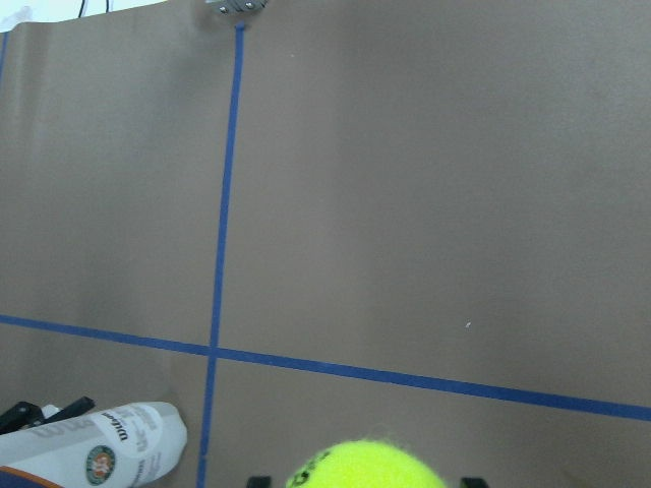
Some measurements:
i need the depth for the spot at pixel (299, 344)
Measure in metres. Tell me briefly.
In camera coordinates, the spot at pixel (299, 344) has a depth of 0.445 m.
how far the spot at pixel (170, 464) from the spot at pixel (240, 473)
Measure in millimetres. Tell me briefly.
From the spot at pixel (170, 464) to the spot at pixel (240, 473) it is 69 mm.
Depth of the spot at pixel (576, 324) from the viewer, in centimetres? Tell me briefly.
The camera sees the spot at pixel (576, 324) at a depth of 36.7 cm.
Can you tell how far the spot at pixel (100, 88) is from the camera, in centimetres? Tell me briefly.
Looking through the camera, the spot at pixel (100, 88) is about 57.8 cm away.
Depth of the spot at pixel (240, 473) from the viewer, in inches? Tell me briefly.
The distance from the camera to the spot at pixel (240, 473) is 17.6 in.
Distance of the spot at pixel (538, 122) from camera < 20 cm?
no
